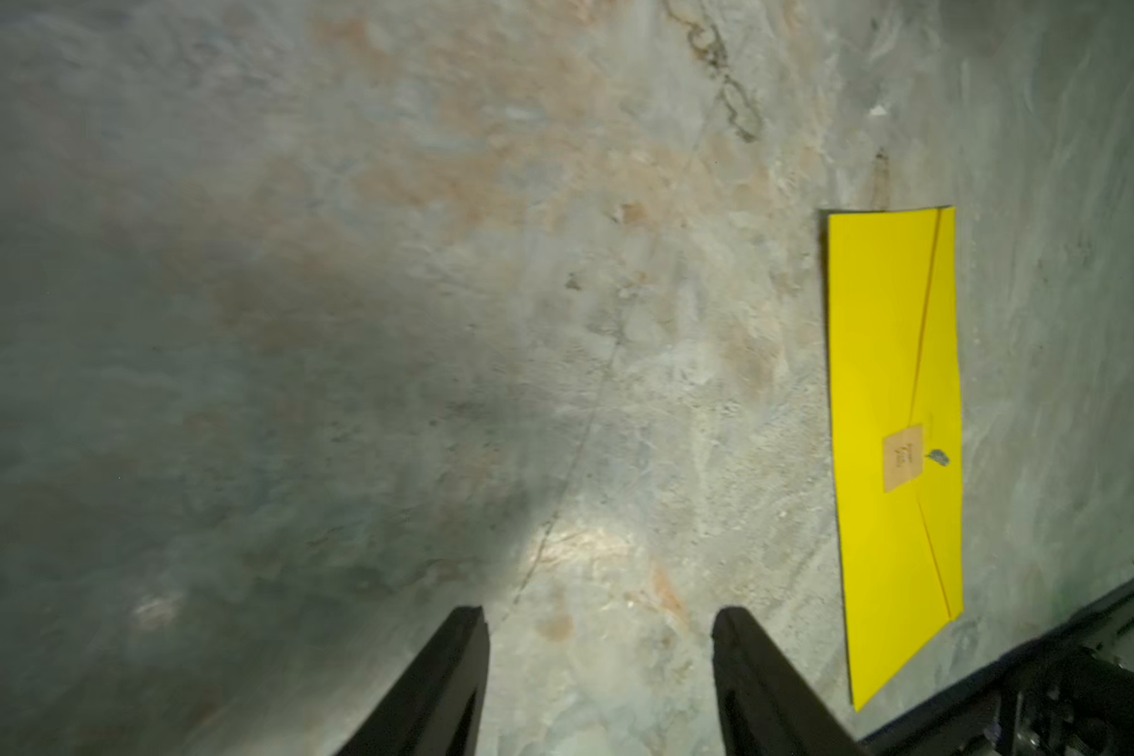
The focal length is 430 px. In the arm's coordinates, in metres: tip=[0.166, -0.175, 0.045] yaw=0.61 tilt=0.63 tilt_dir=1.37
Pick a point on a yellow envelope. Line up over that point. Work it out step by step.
Yellow envelope: pixel (892, 290)
Going straight down, the gripper lands at: (539, 555)
Gap right in the image ≈ 0.177 m
Gap up in the image ≈ 0.085 m
Image right, in the arm's axes = (cos(yaw), sin(yaw)) = (cos(0.61), sin(0.61)) = (0.820, 0.573)
Image up, in the arm's axes = (-sin(yaw), cos(yaw)) = (-0.573, 0.820)
Move = gap right × image right + gap up × image up = 0.177 × (0.820, 0.573) + 0.085 × (-0.573, 0.820) = (0.096, 0.171) m
Goal = tip + move = (0.166, -0.175) + (0.096, 0.171) = (0.262, -0.004) m
Distance to move = √(0.096² + 0.171²) = 0.196 m
Lined up before moving (within 0.02 m)? 0.196 ≥ 0.02, so no
